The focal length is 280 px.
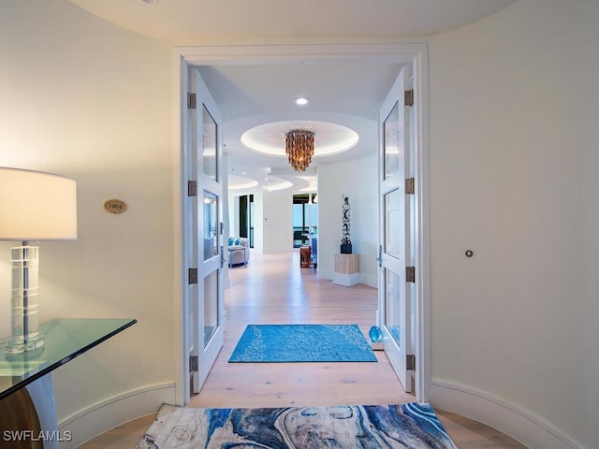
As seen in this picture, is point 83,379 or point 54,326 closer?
point 54,326

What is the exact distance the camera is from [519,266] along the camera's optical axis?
1.75m

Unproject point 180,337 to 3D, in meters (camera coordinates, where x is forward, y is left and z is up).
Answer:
(1.98, 0.83, -0.78)

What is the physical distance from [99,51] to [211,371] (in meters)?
2.57

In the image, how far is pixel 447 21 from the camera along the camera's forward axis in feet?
6.10

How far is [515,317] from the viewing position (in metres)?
1.77

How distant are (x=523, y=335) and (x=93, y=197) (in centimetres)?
283

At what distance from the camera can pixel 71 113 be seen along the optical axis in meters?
1.78

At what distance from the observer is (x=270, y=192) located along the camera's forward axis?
11.9 meters

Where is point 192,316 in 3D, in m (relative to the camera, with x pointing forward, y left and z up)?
(2.14, 0.80, -0.69)

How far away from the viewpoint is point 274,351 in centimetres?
291

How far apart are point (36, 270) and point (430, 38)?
2.71 meters

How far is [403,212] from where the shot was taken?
217cm

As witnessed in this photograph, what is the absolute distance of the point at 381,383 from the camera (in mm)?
2307

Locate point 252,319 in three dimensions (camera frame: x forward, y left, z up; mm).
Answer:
(3898, 647, -1300)

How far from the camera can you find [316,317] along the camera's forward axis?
155 inches

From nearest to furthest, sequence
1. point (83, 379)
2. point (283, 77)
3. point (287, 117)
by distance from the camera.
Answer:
1. point (83, 379)
2. point (283, 77)
3. point (287, 117)

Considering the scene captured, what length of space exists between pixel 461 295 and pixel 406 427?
92cm

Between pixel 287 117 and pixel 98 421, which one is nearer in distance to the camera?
pixel 98 421

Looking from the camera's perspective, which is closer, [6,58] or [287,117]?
[6,58]

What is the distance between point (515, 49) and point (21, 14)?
288cm

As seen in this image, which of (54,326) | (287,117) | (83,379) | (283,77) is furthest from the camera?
(287,117)

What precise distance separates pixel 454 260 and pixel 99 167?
2449 millimetres
